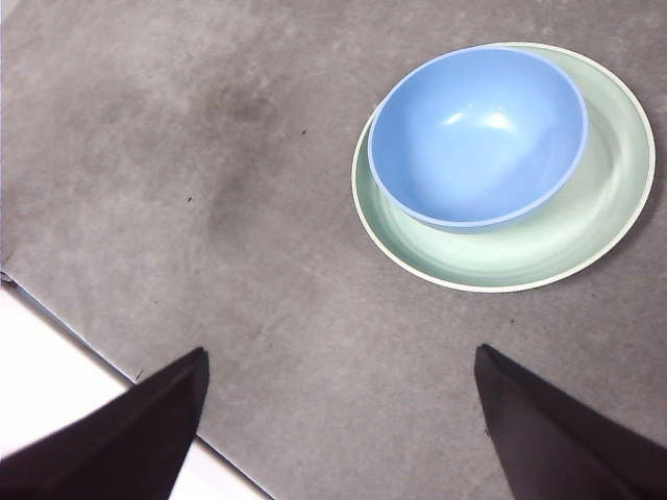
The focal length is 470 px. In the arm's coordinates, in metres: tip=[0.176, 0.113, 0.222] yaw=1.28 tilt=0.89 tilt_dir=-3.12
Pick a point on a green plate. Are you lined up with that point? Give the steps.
Green plate: at (584, 239)
Where the gripper would land, going straight down: (454, 435)
Error right in the picture ≈ 0.096 m
Error up in the picture ≈ 0.116 m
Picture right, in the arm's axes = (cos(yaw), sin(yaw)) = (cos(1.28), sin(1.28)) = (0.287, 0.958)
Picture up, in the arm's axes = (-sin(yaw), cos(yaw)) = (-0.958, 0.287)
Move = error right · picture right + error up · picture up = 0.096 · (0.287, 0.958) + 0.116 · (-0.958, 0.287) = (-0.084, 0.125) m
Target = tip + move = (0.176, 0.113) + (-0.084, 0.125) = (0.092, 0.238) m
Distance to move = √((-0.084)² + 0.125²) = 0.151 m
Lined up (within 0.02 m)? 0.151 ≥ 0.02, so no
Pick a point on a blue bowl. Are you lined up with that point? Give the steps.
Blue bowl: at (477, 134)
Where the gripper would land, going straight down: (454, 435)
Error right in the picture ≈ 0.040 m
Error up in the picture ≈ 0.218 m
Picture right, in the arm's axes = (cos(yaw), sin(yaw)) = (cos(1.28), sin(1.28)) = (0.287, 0.958)
Picture up, in the arm's axes = (-sin(yaw), cos(yaw)) = (-0.958, 0.287)
Move = error right · picture right + error up · picture up = 0.040 · (0.287, 0.958) + 0.218 · (-0.958, 0.287) = (-0.197, 0.101) m
Target = tip + move = (0.176, 0.113) + (-0.197, 0.101) = (-0.021, 0.214) m
Distance to move = √((-0.197)² + 0.101²) = 0.221 m
Lined up (within 0.02 m)? 0.221 ≥ 0.02, so no
